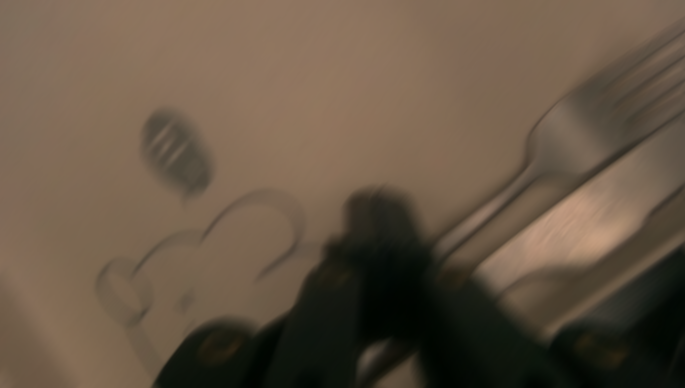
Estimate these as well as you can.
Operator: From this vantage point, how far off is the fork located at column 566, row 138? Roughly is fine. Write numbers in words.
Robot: Eleven centimetres
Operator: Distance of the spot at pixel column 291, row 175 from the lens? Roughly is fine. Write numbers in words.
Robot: Twelve centimetres
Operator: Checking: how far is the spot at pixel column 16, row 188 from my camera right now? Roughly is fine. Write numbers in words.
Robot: Thirteen centimetres
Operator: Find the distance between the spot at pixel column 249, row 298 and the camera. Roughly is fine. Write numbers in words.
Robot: Twelve centimetres
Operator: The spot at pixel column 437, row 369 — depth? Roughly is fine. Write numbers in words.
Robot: Six centimetres
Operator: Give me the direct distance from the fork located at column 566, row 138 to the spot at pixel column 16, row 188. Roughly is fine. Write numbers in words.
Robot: Nineteen centimetres
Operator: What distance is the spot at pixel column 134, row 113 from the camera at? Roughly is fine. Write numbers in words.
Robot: Twelve centimetres
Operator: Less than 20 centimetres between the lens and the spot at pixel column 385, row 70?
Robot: Yes
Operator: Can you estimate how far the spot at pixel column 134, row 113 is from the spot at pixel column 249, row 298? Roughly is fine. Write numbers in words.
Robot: Eight centimetres
